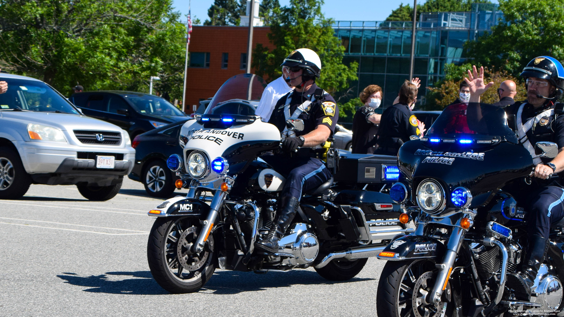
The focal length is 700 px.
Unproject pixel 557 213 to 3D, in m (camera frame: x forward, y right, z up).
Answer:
(4.49, 1.77, -0.35)

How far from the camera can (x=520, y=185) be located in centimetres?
472

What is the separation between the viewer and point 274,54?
46250 millimetres

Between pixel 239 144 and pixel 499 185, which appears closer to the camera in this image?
pixel 499 185

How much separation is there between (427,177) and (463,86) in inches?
161

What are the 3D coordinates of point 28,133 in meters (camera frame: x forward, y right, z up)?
(10.13, -3.66, 0.37)

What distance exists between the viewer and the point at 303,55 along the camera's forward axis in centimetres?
590

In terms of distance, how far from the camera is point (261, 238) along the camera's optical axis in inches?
212

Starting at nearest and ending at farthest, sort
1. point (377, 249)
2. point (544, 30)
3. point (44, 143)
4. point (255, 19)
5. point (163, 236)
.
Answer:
point (163, 236)
point (377, 249)
point (44, 143)
point (544, 30)
point (255, 19)

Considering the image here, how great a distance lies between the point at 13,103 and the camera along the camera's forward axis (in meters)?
10.9

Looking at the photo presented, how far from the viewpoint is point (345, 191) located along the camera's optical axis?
6.20 m

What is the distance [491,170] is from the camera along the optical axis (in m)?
4.16

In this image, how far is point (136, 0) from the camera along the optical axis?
2906 cm

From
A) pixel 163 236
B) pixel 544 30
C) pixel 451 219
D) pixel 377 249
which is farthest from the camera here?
pixel 544 30

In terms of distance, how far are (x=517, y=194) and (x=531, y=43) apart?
42.6 meters

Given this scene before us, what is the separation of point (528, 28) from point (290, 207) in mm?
42853

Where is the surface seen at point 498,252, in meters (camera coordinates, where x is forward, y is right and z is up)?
(4.28, 1.32, -0.57)

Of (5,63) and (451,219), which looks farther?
(5,63)

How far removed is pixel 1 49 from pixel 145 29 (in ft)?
19.0

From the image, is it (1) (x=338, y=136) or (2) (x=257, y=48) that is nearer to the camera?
(1) (x=338, y=136)

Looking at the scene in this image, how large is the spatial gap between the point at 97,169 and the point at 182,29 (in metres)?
21.4

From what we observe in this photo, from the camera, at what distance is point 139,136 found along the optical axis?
12.9 metres

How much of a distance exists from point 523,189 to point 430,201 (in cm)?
99
